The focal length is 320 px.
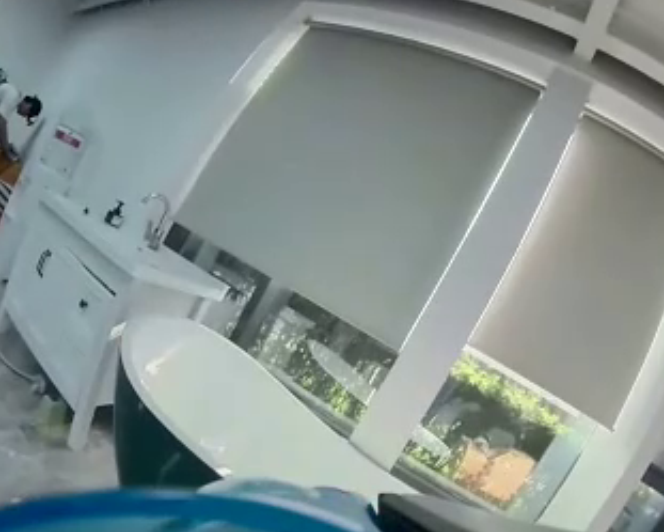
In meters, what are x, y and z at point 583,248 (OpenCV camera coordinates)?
(1.107, -0.127, 1.215)

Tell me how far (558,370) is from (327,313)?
3.612 feet

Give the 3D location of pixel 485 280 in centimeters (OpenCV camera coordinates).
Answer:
(59.2, 4.1, 117.0)

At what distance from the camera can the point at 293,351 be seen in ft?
5.216

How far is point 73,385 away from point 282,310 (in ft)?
3.317

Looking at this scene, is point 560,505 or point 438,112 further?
point 438,112

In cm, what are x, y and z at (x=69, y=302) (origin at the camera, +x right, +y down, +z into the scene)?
(-104.0, 9.3, 109.7)

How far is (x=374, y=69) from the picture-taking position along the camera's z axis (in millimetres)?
1765

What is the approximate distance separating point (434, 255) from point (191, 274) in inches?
41.68

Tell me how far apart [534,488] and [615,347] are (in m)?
0.774

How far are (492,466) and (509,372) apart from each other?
0.504 metres

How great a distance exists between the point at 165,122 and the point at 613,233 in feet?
8.288

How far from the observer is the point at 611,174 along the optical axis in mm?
1267

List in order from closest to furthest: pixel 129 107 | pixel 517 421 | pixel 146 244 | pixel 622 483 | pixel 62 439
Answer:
pixel 622 483 < pixel 62 439 < pixel 517 421 < pixel 146 244 < pixel 129 107

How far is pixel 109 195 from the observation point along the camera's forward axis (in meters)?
1.908

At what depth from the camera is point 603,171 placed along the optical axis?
4.206 ft

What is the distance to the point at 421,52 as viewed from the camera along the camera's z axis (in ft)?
5.641

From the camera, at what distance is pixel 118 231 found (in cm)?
154.5

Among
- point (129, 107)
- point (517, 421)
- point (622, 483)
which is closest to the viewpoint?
point (622, 483)

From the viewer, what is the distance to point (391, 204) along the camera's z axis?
1498 millimetres

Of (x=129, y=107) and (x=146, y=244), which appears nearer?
(x=146, y=244)

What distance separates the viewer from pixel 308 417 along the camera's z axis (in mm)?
1133

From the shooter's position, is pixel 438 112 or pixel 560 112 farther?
pixel 438 112
